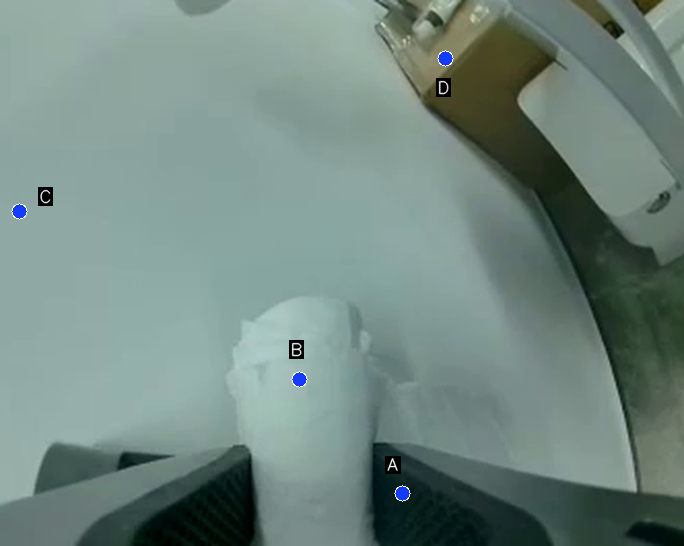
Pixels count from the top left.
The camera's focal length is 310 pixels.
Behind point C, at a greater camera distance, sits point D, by 583 mm.
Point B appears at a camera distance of 92 mm.
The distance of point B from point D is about 914 mm.
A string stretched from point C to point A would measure 260 mm.
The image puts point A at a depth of 75 mm.
